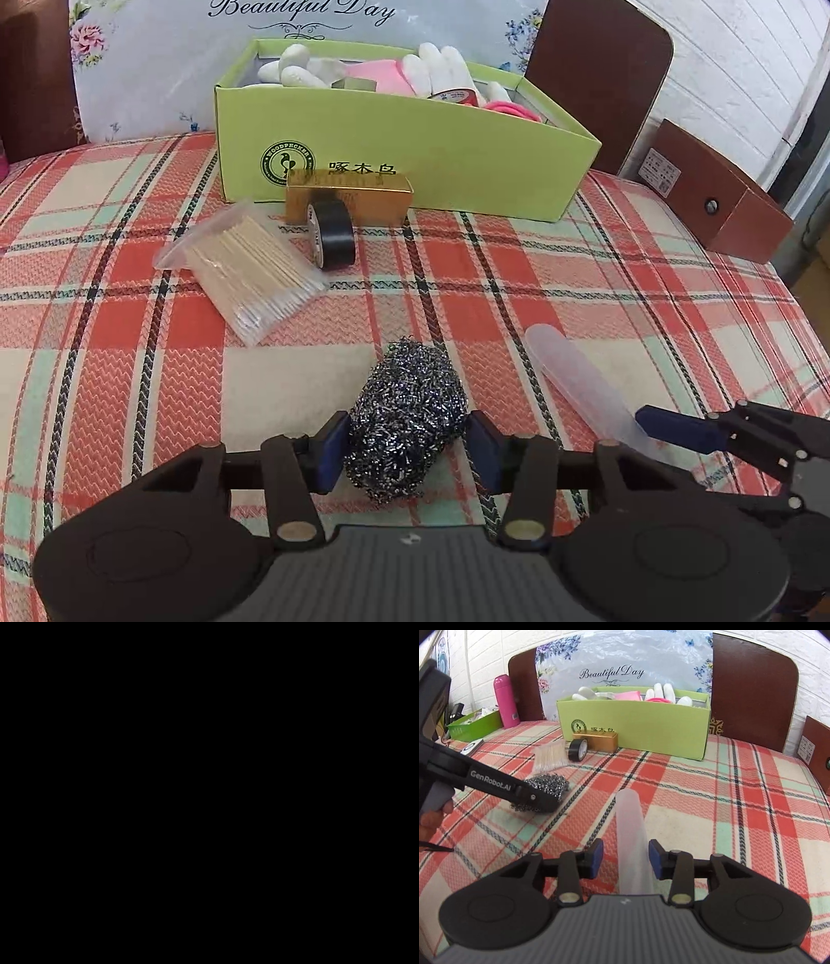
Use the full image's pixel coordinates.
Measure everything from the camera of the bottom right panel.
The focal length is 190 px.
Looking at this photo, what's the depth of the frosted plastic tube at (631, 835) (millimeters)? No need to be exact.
155 mm.
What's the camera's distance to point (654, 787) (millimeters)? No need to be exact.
245 mm.
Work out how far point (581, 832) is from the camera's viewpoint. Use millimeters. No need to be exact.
192 mm.
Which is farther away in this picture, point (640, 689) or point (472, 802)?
Point (640, 689).
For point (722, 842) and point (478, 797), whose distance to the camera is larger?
Point (478, 797).
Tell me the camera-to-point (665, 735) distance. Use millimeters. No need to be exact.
285 mm.
